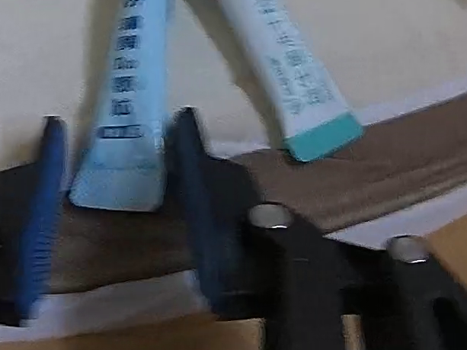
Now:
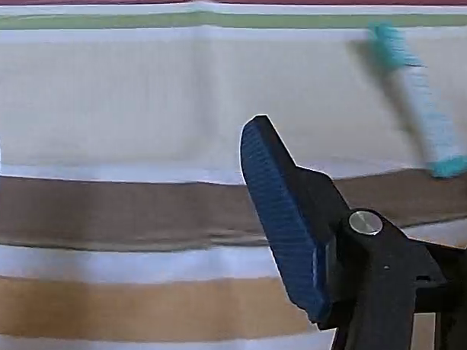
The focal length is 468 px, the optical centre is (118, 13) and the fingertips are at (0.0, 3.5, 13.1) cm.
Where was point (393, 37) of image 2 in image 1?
out of view
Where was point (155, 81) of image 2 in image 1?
out of view
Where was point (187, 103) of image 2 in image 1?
out of view
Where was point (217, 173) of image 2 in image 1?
out of view
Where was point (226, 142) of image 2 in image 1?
out of view
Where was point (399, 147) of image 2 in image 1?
[234, 112]
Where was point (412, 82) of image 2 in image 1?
[251, 7]
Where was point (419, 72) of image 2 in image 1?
out of view
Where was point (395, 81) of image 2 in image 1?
[226, 7]
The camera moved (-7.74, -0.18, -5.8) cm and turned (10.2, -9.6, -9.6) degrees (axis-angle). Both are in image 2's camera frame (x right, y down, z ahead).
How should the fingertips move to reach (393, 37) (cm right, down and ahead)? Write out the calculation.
Same point in image 1: out of view, so can't triangulate
Estimated depth ≈ 20.7 cm
Right of the camera ≈ 13.9 cm
Down from the camera ≈ 1.2 cm
Offset = (right, down, depth) − fingertips = (13.9, 1.2, 20.7) − (0.0, 3.5, 13.1) = (13.9, -2.3, 7.6) cm
Between the fingers? no
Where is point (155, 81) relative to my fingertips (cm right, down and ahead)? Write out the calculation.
Same point in image 1: out of view, so can't triangulate
Estimated depth ≈ 21.6 cm
Right of the camera = (x − centre x) × depth ÷ focal length = (155 − 118) × 21.6 ÷ 468 = 1.7 cm
Down from the camera = (y − centre y) × depth ÷ focal length = (81 − 13) × 21.6 ÷ 468 = 3.1 cm
Offset = (right, down, depth) − fingertips = (1.7, 3.1, 21.6) − (0.0, 3.5, 13.1) = (1.7, -0.4, 8.5) cm
Between the fingers? no
